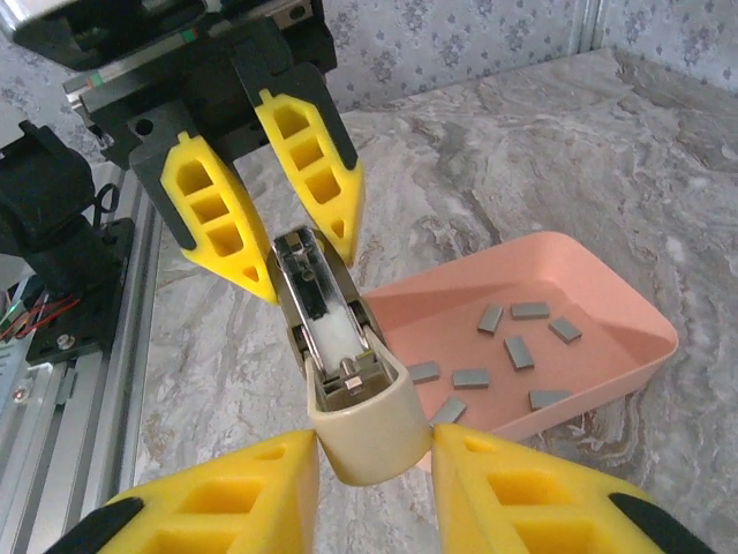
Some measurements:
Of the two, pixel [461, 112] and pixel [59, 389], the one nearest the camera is pixel [59, 389].
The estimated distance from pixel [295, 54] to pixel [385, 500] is 23.8 centimeters.
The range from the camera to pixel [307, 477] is 8.0 centimeters.
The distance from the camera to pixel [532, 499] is 7.2 centimeters.
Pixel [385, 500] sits 26.3 centimeters from the camera.
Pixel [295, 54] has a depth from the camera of 17.7 centimeters.
